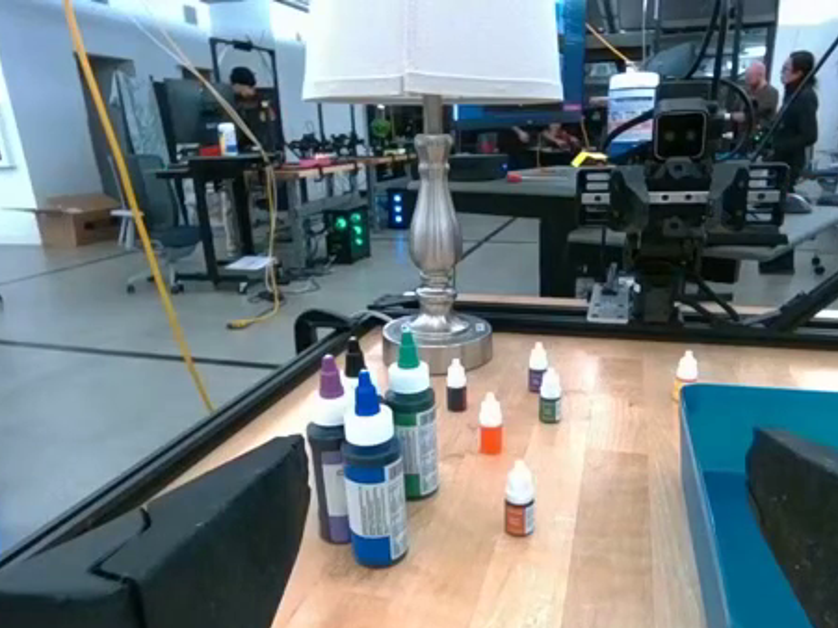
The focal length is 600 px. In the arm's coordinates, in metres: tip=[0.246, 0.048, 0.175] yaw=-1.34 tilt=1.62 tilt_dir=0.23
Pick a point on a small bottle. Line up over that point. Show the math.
Small bottle: at (519, 493)
Spot straight below the gripper: below the picture
Gap right in the picture: about 0.019 m
Gap up in the picture: about 0.239 m
Picture right, in the arm's axes = (cos(yaw), sin(yaw)) = (cos(-1.34), sin(-1.34)) = (0.229, -0.973)
Picture up, in the arm's axes = (-sin(yaw), cos(yaw)) = (0.973, 0.229)
Move = gap right * picture right + gap up * picture up = 0.019 * (0.229, -0.973) + 0.239 * (0.973, 0.229) = (0.237, 0.036) m
Target = tip + move = (0.246, 0.048) + (0.237, 0.036) = (0.483, 0.084) m
Distance to move = sqrt(0.237^2 + 0.036^2) = 0.240 m
Already lined up (within 0.02 m)? 0.240 >= 0.02, so no
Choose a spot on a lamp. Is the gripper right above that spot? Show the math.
Lamp: at (398, 52)
Spot straight below the gripper: below the picture
Gap right in the picture: about -0.062 m
Gap up in the picture: about 0.417 m
Picture right, in the arm's axes = (cos(yaw), sin(yaw)) = (cos(-1.34), sin(-1.34)) = (0.229, -0.973)
Picture up, in the arm's axes = (-sin(yaw), cos(yaw)) = (0.973, 0.229)
Move = gap right * picture right + gap up * picture up = -0.062 * (0.229, -0.973) + 0.417 * (0.973, 0.229) = (0.392, 0.156) m
Target = tip + move = (0.246, 0.048) + (0.392, 0.156) = (0.638, 0.204) m
Distance to move = sqrt(0.392^2 + 0.156^2) = 0.422 m
Lined up (within 0.02 m)? 0.422 >= 0.02, so no
